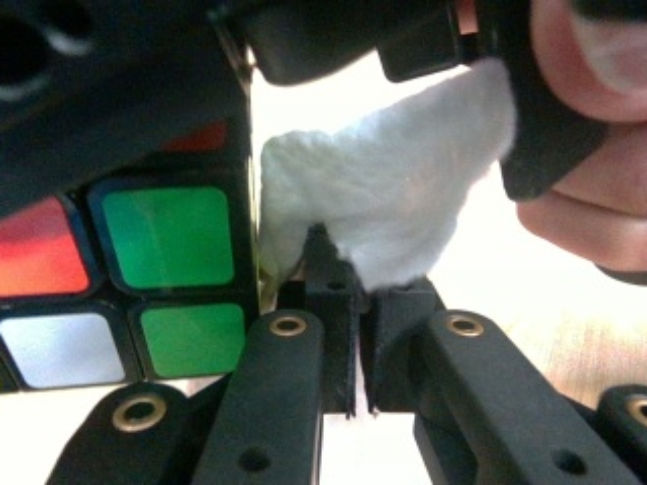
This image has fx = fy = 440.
please estimate depth for pixel (23, 415)
Roughly is fine. Write numbers in words.

one hundred forty-seven millimetres

Distance of pixel (526, 241) from camera < 400 millimetres?

yes

If I'm looking through this camera, how far away is pixel (524, 298)? Roughly is fine. Write numbers in words.

two hundred twelve millimetres

Who is nearer to the camera, pixel (385, 330) or pixel (348, 451)?

pixel (385, 330)

Is pixel (518, 308) in excess of 300 millimetres from the lens?

no

